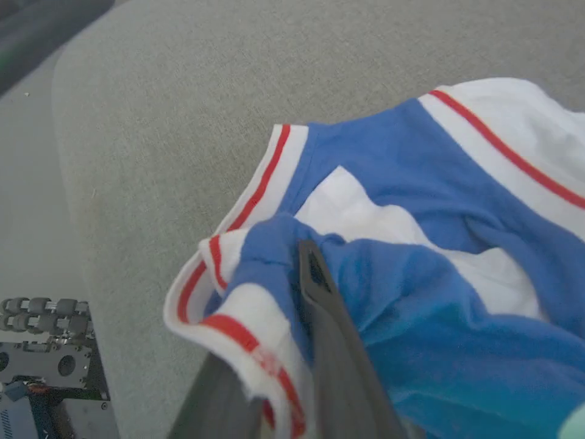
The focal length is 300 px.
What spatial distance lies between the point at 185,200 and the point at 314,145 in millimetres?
84

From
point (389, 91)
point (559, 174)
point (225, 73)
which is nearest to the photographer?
point (559, 174)

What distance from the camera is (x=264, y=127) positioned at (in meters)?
0.191

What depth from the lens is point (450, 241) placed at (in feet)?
0.514

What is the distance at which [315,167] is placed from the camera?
17.3 centimetres

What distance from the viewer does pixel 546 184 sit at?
0.155 metres

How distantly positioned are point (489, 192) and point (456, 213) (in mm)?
21

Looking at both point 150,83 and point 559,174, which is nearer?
point 559,174

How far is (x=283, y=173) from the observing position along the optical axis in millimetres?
174

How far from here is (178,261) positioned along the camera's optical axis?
16.7cm

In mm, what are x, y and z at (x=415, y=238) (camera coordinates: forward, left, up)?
(153, -61, -9)

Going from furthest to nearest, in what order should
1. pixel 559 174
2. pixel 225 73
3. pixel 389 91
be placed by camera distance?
pixel 225 73 → pixel 389 91 → pixel 559 174

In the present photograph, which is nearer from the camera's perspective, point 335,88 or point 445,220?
point 445,220

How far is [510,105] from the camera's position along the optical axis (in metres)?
0.171

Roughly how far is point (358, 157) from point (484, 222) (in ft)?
0.238

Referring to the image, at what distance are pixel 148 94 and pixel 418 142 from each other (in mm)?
195

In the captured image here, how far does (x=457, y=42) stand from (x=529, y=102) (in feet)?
0.201

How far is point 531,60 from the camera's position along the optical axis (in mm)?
184

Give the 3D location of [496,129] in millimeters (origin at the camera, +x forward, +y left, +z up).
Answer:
(169, -112, 49)

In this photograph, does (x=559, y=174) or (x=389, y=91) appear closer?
(x=559, y=174)

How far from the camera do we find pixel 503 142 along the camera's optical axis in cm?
16.7

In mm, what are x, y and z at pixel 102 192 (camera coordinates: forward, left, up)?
(201, 132, 18)

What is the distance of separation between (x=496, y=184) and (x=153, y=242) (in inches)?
7.58
